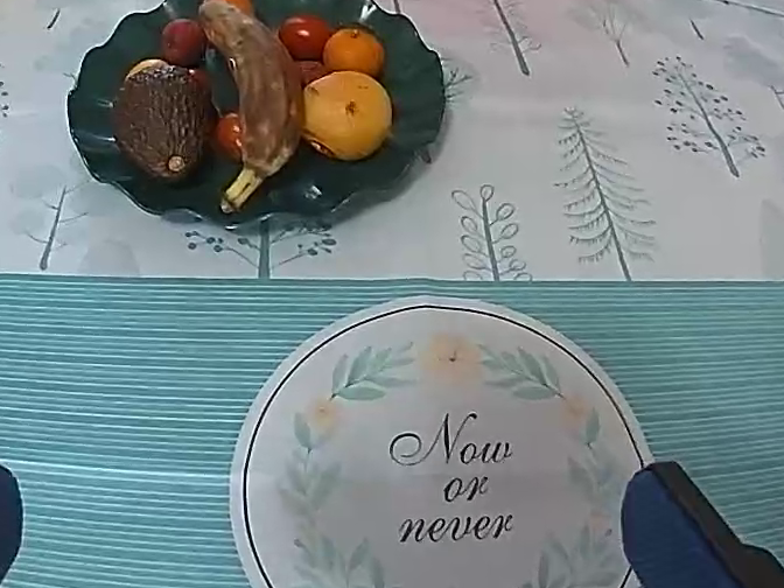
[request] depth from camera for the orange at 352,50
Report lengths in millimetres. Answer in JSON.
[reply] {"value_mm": 455}
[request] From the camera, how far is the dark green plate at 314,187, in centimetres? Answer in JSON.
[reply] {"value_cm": 41.8}
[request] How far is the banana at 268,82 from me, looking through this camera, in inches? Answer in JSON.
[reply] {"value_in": 15.4}
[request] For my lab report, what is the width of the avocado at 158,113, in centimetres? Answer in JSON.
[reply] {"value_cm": 5.7}
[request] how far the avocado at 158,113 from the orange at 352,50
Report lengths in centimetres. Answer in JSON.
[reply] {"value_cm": 14.4}
